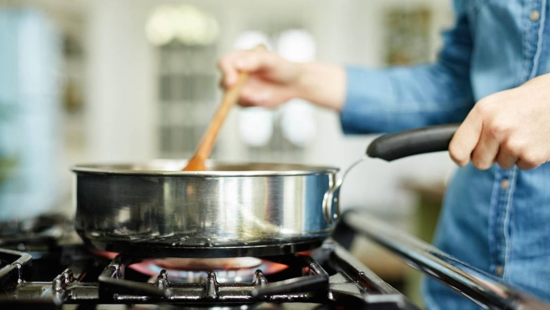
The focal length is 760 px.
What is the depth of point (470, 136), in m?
0.675
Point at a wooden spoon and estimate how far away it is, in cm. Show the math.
Location: (217, 123)
Opposite edges: (191, 170), (259, 45)
Apparent size = √((259 - 191)² + (170 - 45)²) = 142 px
Physical size ≈ 16.3 cm
Depth = focal length · physical size / apparent size = 760 · 16.3 / 142 = 87.2 cm
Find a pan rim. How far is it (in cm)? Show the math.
Location: (158, 172)
Opposite edges: (70, 168), (338, 170)
Apparent size = √((338 - 70)² + (170 - 168)²) = 268 px
Physical size ≈ 24.1 cm
Depth = focal length · physical size / apparent size = 760 · 24.1 / 268 = 68.3 cm
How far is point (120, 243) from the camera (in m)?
0.671
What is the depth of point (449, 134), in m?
0.688
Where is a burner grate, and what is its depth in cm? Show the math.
Location: (213, 287)
Opposite edges: (100, 287), (328, 284)
Apparent size = √((328 - 100)² + (287 - 284)²) = 228 px
Physical size ≈ 18.1 cm
Depth = focal length · physical size / apparent size = 760 · 18.1 / 228 = 60.3 cm
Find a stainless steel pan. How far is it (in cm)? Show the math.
Location: (220, 202)
Opposite edges: (78, 222), (446, 147)
Apparent size = √((446 - 78)² + (222 - 147)²) = 376 px
Physical size ≈ 33.0 cm
Depth = focal length · physical size / apparent size = 760 · 33.0 / 376 = 66.7 cm
